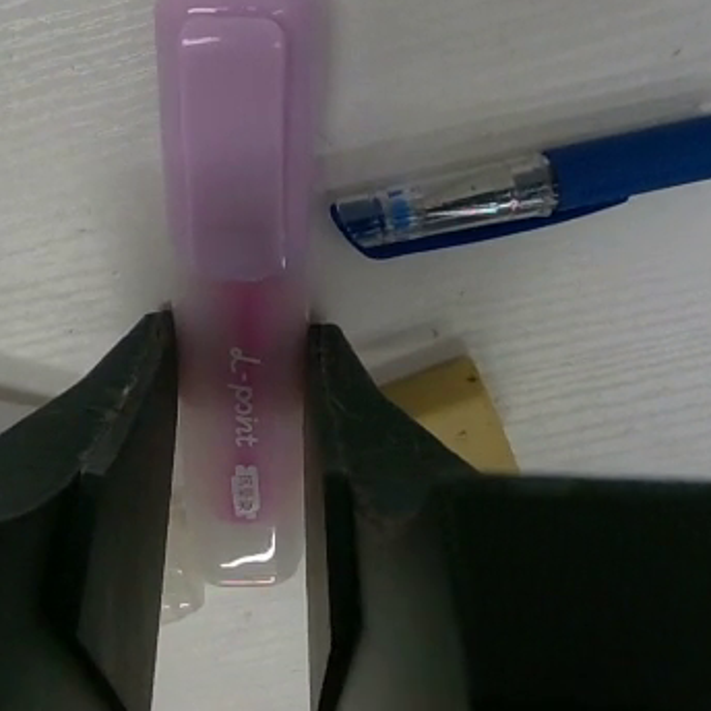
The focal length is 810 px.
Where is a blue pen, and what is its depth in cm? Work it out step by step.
Location: (480, 201)
Edges: (632, 130), (645, 190)
Size in the image = √((645 − 632)² + (190 − 130)²) = 61 px
True size ≈ 1.0 cm
Depth = focal length × true size / size in the image = 810 × 1.0 / 61 = 13.3 cm
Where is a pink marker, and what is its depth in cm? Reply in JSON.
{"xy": [242, 44], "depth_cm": 11.7}
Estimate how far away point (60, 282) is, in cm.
14.4
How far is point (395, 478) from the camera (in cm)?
7.8
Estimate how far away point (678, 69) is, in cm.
13.0
